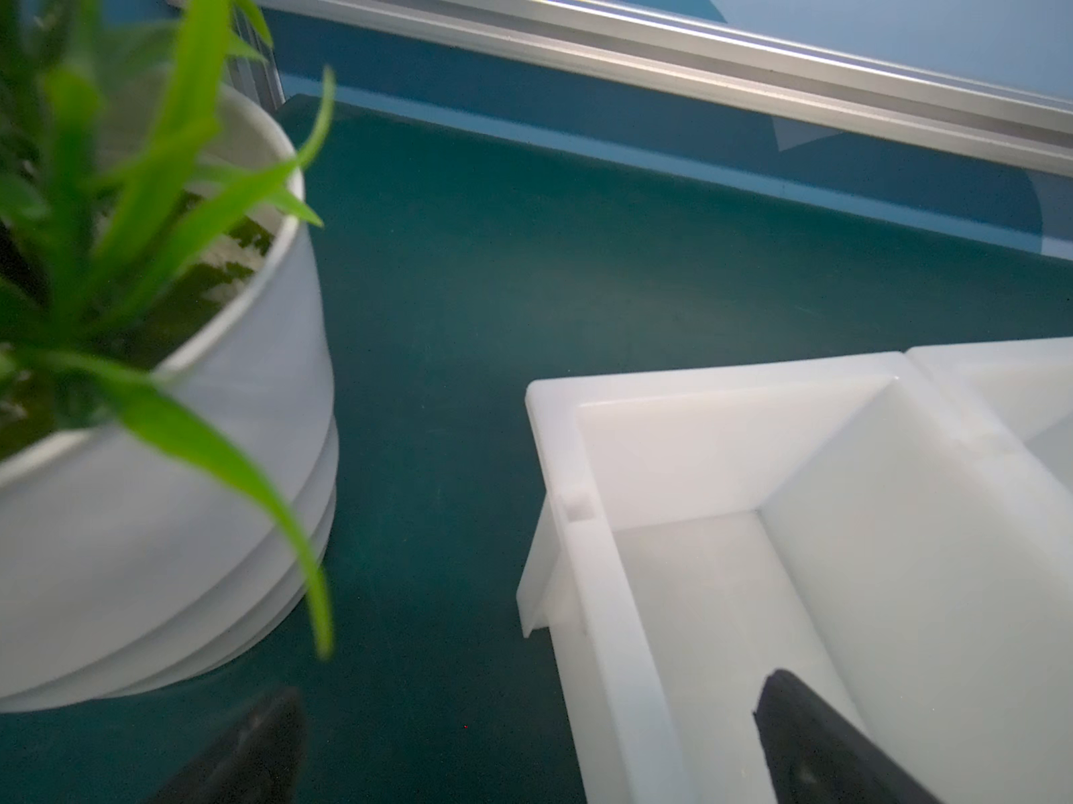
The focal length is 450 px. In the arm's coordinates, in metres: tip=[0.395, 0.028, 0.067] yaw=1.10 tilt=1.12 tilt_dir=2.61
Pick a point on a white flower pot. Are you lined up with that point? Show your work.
White flower pot: pixel (86, 573)
Spot straight below the gripper: (495, 737)
Error right in the image ≈ -0.068 m
Error up in the image ≈ 0.009 m
Image right, in the arm's axes = (cos(yaw), sin(yaw)) = (cos(1.10), sin(1.10)) = (0.454, 0.891)
Image up, in the arm's axes = (-sin(yaw), cos(yaw)) = (-0.891, 0.454)
Move = error right × image right + error up × image up = -0.068 × (0.454, 0.891) + 0.009 × (-0.891, 0.454) = (-0.039, -0.057) m
New position = tip + move = (0.395, 0.028) + (-0.039, -0.057) = (0.356, -0.029) m
Length of the move = √((-0.039)² + (-0.057)²) = 0.069 m
Lined up (within 0.02 m)? 0.069 ≥ 0.02, so no
